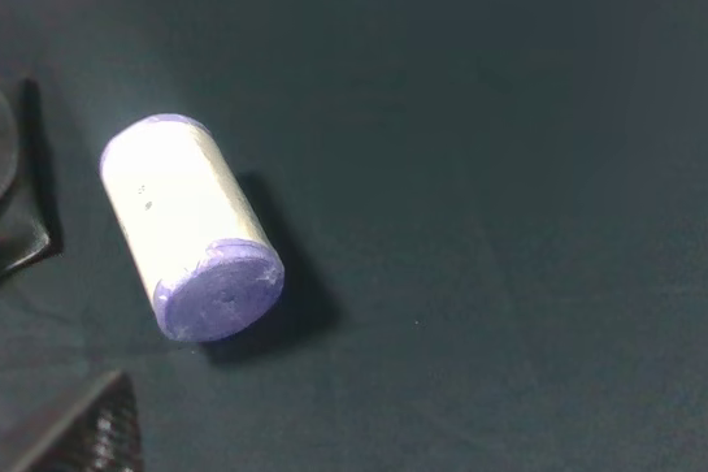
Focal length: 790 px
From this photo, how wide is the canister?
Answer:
6.4 centimeters.
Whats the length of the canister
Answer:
13.1 centimeters.
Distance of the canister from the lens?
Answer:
39.3 centimeters.
